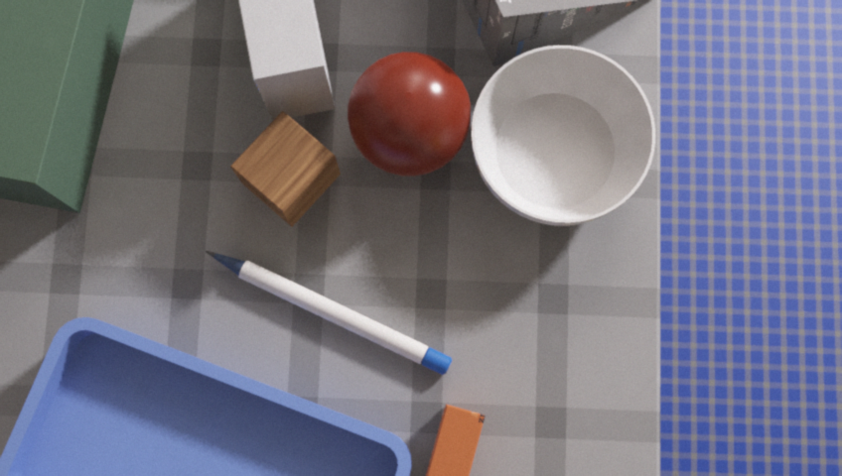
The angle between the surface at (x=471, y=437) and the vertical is 89°.
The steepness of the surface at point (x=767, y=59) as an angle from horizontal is 0°.
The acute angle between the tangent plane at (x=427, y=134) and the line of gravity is 52°.
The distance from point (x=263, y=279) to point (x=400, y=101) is 107 millimetres.
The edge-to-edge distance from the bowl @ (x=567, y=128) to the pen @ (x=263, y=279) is 73 millimetres.
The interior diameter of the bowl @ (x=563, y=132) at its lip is 80 millimetres.
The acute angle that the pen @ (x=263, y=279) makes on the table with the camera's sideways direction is 25°.
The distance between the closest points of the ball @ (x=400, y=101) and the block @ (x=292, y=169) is 11 millimetres.
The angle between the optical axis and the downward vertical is 10°.
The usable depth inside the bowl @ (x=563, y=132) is 30 millimetres.
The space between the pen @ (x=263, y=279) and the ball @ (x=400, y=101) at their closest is 65 millimetres.
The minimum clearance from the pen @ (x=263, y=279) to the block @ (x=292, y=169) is 24 millimetres.
